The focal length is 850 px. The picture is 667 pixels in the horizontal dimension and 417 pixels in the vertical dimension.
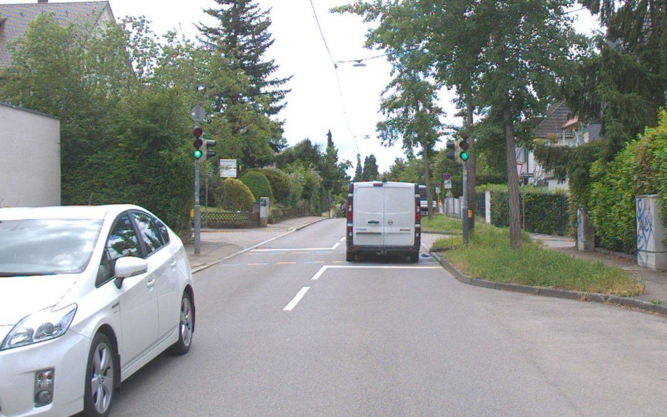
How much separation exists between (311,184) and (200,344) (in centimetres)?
6506

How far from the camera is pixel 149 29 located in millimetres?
28108

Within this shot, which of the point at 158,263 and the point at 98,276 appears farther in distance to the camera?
the point at 158,263

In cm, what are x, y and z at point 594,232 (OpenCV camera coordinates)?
(701, 60, 2242)

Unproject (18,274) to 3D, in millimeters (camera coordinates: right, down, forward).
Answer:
(-2420, 481, 6737)

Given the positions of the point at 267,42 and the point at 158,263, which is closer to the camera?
the point at 158,263

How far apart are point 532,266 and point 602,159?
783cm

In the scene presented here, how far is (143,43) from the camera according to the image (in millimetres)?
28666

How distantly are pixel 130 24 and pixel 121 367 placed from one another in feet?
75.4

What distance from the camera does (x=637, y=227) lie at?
60.7 ft

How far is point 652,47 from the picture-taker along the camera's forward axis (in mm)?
24706

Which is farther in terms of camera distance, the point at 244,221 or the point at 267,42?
the point at 267,42

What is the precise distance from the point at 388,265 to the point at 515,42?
604 cm

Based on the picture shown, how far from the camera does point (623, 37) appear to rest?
25.3 m

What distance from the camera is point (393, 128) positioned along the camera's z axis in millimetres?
42990

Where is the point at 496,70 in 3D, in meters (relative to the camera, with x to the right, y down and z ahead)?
(3.19, -2.58, 16.42)

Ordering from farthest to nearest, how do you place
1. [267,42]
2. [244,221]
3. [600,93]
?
[267,42]
[244,221]
[600,93]

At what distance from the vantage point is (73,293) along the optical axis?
6.38 meters

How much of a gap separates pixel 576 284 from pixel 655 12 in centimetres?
1451

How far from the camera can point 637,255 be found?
1902 centimetres

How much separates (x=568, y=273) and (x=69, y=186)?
59.0ft

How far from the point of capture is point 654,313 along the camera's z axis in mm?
11154

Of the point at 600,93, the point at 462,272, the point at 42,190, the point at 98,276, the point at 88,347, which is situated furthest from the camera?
the point at 42,190
